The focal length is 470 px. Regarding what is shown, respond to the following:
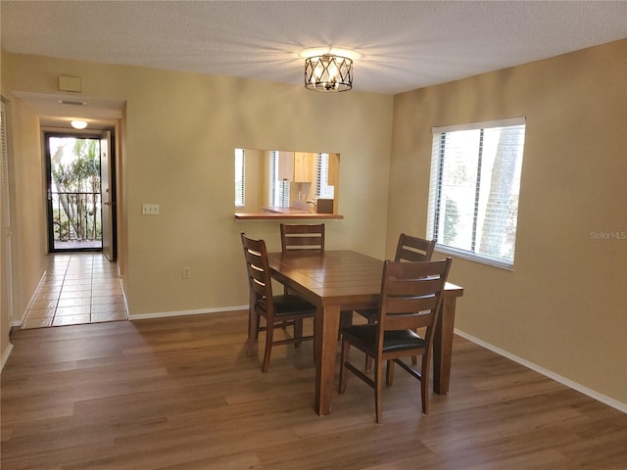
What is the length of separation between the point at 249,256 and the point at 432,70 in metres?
2.17

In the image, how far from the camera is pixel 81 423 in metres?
2.57

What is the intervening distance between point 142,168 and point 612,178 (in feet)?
12.0

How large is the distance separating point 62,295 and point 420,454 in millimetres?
4287

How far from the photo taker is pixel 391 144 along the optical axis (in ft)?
17.1

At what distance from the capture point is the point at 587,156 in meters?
3.13

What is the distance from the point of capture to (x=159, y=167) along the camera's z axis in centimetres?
429

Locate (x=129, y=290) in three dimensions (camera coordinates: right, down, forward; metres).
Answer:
(-1.70, 0.51, 4.37)

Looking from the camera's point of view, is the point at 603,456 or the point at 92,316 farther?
the point at 92,316

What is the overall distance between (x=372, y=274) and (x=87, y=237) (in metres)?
6.81

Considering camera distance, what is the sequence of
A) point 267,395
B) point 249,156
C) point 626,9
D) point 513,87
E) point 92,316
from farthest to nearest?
point 249,156 > point 92,316 > point 513,87 > point 267,395 > point 626,9

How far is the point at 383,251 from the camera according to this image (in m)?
5.40

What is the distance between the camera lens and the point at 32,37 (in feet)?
10.7

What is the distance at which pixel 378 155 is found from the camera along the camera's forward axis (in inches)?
205

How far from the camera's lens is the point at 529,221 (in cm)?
356

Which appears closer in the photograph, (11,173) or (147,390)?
(147,390)

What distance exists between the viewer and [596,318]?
309 centimetres

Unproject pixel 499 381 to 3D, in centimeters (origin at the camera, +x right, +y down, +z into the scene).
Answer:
(130, 102, 330)

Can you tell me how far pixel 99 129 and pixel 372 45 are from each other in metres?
5.51

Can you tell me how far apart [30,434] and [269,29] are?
103 inches

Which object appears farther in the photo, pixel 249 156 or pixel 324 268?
pixel 249 156

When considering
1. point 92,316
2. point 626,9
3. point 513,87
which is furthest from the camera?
point 92,316

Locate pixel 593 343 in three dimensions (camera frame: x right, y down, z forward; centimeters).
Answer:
(185, 71, 312)
